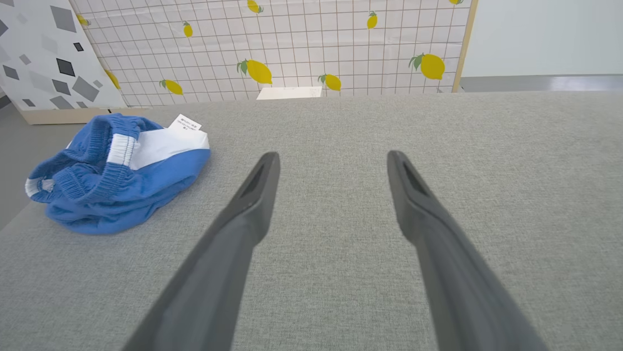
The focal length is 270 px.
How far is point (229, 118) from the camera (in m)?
0.42
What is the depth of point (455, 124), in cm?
35.4
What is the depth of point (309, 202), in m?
0.27
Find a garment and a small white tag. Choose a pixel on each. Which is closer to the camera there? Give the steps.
Garment: at (129, 162), depth ≈ 23.7 cm
Small white tag: at (183, 123), depth ≈ 30.7 cm
Depths: 23.7 < 30.7
Closer to the camera: garment
